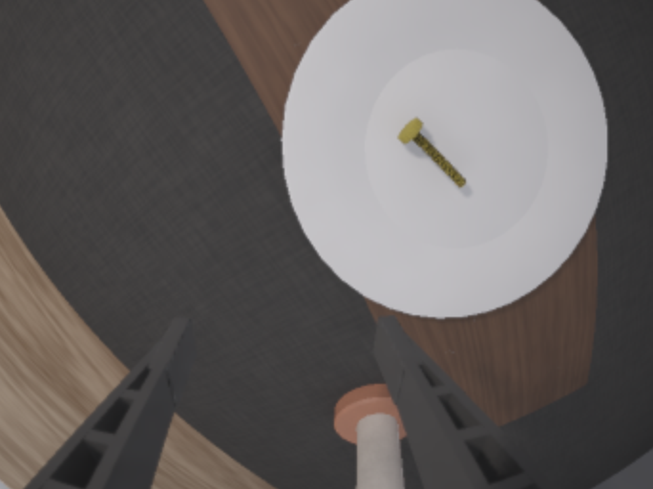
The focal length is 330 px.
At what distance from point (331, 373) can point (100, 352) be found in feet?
1.14

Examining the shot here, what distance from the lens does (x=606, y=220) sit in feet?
0.77

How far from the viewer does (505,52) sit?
0.18 metres

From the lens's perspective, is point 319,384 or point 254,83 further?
point 319,384

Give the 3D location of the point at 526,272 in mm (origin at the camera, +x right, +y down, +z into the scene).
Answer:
(163, 22, 240)

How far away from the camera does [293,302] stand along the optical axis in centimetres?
27.4

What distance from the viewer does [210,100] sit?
0.684 feet

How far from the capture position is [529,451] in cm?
38.3

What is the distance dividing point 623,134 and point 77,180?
0.48 m

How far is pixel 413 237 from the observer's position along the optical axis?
0.796 ft

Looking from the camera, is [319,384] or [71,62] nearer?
[71,62]

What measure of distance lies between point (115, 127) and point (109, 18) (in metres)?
0.09

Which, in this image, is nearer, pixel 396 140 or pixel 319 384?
pixel 396 140

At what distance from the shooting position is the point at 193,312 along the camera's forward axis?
0.930ft

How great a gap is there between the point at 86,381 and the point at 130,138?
1.147ft

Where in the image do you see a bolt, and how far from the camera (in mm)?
(426, 146), 203 mm

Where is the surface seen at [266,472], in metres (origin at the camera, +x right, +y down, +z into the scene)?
(-0.079, 0.334, 0.405)

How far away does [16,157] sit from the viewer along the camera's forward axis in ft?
0.72

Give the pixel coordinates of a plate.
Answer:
[476,111]
